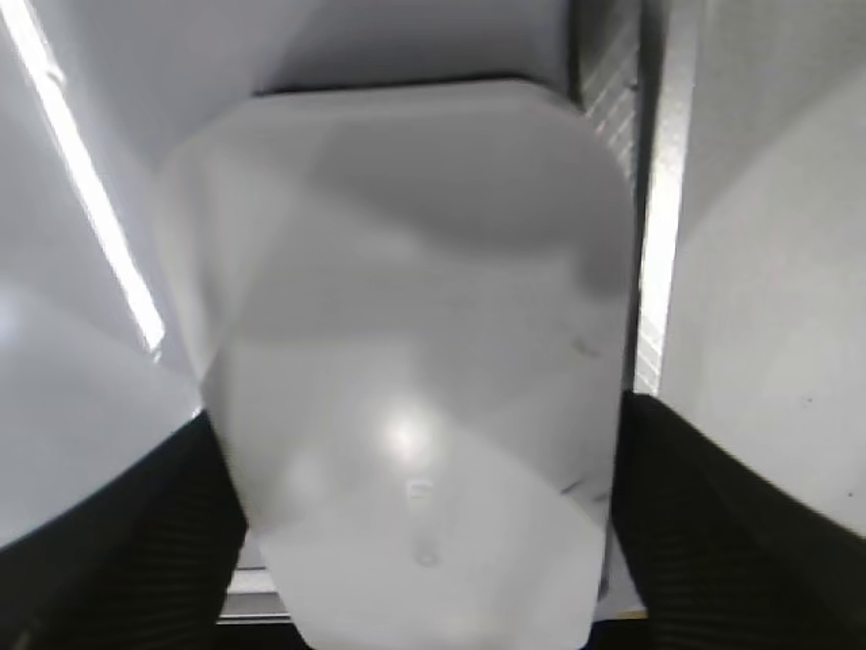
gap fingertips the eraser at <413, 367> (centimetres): 3.5
